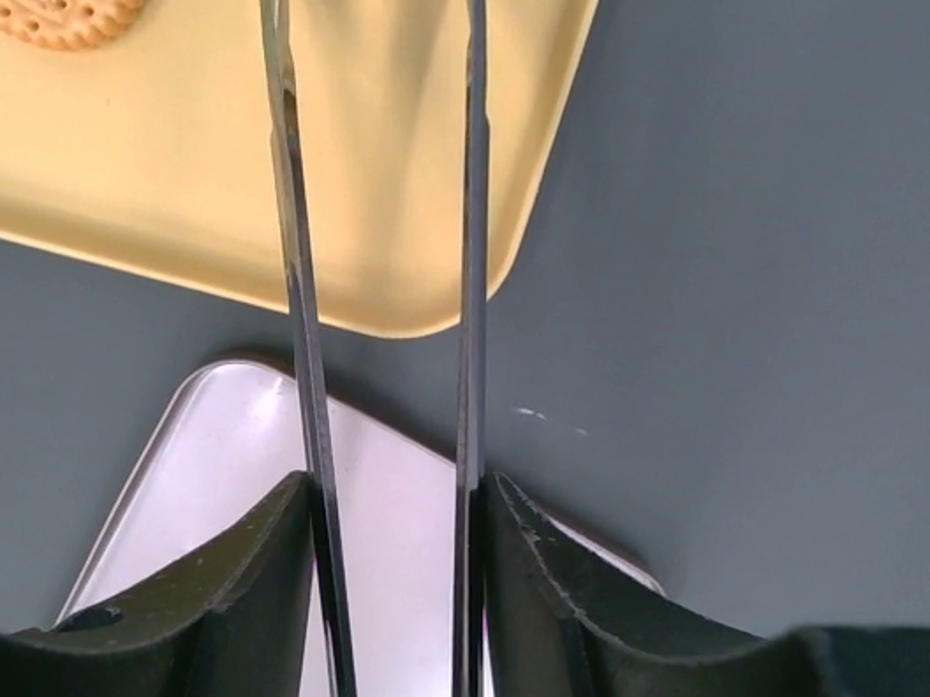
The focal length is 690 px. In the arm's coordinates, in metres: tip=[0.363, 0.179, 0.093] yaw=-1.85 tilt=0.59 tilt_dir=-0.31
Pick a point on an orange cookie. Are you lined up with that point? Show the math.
Orange cookie: pixel (57, 7)
Spot straight below the gripper: (396, 390)
Offset right in the image ~ -0.086 m
Offset up in the image ~ 0.105 m
Image right, in the arm's axes = (cos(yaw), sin(yaw)) = (cos(-1.85), sin(-1.85)) = (-0.276, -0.961)
Image up, in the arm's axes = (-sin(yaw), cos(yaw)) = (0.961, -0.276)
Move = offset right * image right + offset up * image up = -0.086 * (-0.276, -0.961) + 0.105 * (0.961, -0.276) = (0.125, 0.054) m
New position = tip + move = (0.363, 0.179) + (0.125, 0.054) = (0.488, 0.233) m
Distance to move = sqrt(0.125**2 + 0.054**2) = 0.136 m
Lined up (within 0.02 m)? 0.136 >= 0.02, so no
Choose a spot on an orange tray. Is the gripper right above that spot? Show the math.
Orange tray: pixel (120, 154)
Spot straight below the gripper: (396, 390)
Offset right in the image ~ -0.078 m
Offset up in the image ~ 0.071 m
Image right, in the arm's axes = (cos(yaw), sin(yaw)) = (cos(-1.85), sin(-1.85)) = (-0.276, -0.961)
Image up, in the arm's axes = (-sin(yaw), cos(yaw)) = (0.961, -0.276)
Move = offset right * image right + offset up * image up = -0.078 * (-0.276, -0.961) + 0.071 * (0.961, -0.276) = (0.090, 0.055) m
New position = tip + move = (0.363, 0.179) + (0.090, 0.055) = (0.453, 0.234) m
Distance to move = sqrt(0.090**2 + 0.055**2) = 0.105 m
Lined up (within 0.02 m)? 0.105 >= 0.02, so no
